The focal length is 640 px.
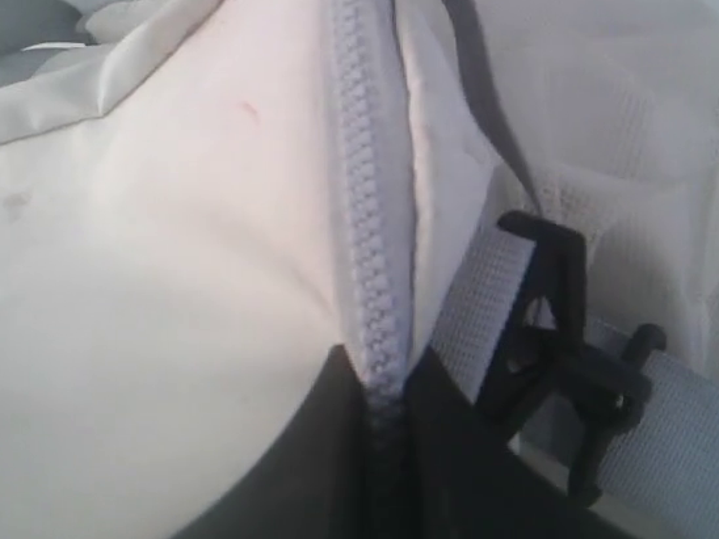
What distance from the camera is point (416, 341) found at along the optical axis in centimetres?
10.4

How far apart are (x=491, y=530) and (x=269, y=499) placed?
0.024 m

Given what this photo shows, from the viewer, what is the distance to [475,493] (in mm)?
72

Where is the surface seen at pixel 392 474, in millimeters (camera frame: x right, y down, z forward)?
(5, 29, 94)

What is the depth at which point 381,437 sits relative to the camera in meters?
0.094

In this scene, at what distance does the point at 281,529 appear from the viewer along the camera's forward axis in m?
0.067

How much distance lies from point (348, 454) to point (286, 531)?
0.018 meters

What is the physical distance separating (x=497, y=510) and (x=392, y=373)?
0.035 m

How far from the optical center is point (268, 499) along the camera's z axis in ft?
0.241

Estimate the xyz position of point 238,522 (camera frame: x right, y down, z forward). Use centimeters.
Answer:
(-1.2, 2.6, 6.8)

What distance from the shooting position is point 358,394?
0.098 m

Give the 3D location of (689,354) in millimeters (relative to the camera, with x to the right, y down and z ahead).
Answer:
(116, 30, 231)

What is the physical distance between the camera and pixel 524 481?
7.4 centimetres

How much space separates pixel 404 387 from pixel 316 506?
31 mm

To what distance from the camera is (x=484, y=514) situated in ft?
0.222

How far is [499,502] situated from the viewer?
0.230 ft
